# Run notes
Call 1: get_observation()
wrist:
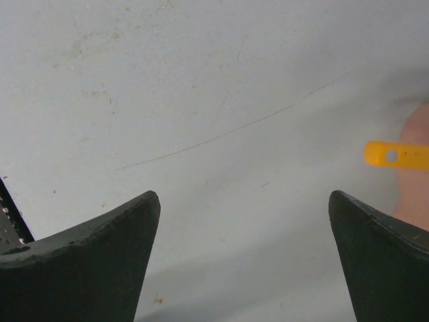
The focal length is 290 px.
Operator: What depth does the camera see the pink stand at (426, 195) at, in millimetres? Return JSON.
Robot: {"value_mm": 293}
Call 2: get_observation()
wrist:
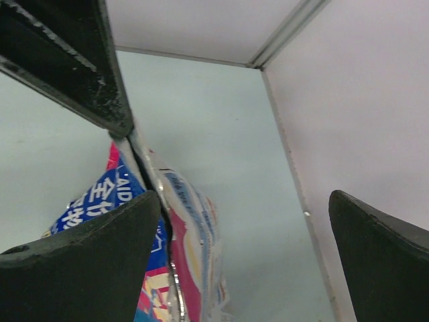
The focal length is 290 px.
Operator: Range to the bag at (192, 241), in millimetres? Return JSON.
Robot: {"value_mm": 203}
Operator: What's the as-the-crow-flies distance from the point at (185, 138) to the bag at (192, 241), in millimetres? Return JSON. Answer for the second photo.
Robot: {"value_mm": 342}
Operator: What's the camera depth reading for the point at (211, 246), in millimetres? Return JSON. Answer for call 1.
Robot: {"value_mm": 317}
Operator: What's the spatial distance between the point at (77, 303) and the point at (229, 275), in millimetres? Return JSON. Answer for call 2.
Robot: {"value_mm": 421}
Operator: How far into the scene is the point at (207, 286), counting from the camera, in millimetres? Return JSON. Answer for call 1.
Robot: {"value_mm": 326}
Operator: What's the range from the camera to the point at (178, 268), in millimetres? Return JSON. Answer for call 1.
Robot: {"value_mm": 318}
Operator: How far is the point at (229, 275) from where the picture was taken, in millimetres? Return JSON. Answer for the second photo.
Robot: {"value_mm": 472}
